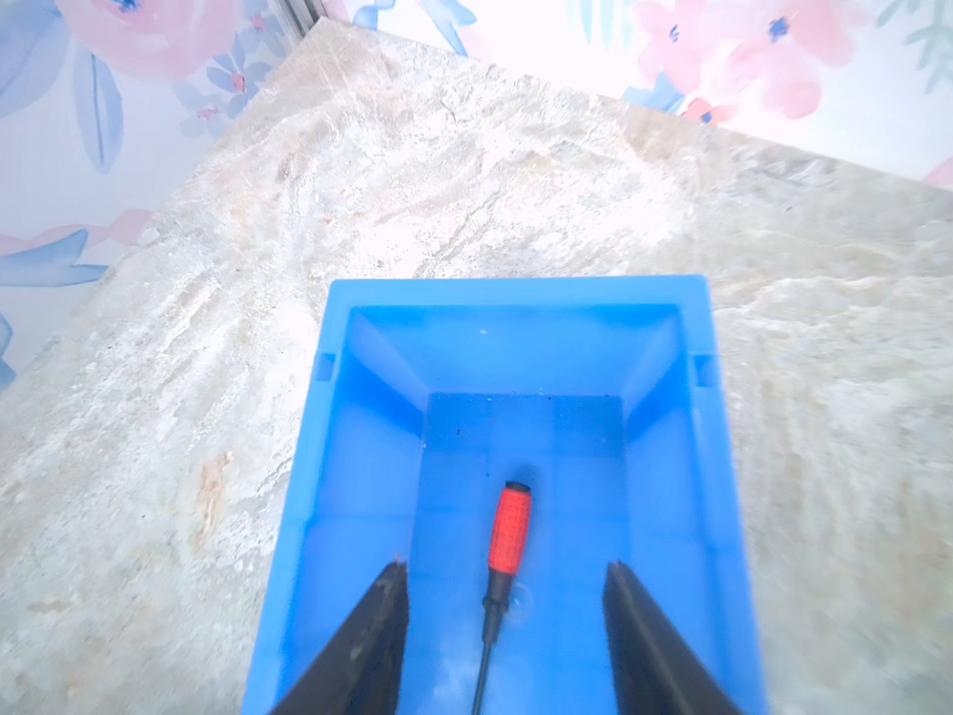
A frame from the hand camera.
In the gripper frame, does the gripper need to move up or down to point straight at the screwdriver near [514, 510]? down
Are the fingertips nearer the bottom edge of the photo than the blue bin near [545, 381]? yes
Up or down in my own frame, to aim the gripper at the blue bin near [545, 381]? down
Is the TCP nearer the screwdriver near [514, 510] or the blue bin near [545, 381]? the screwdriver
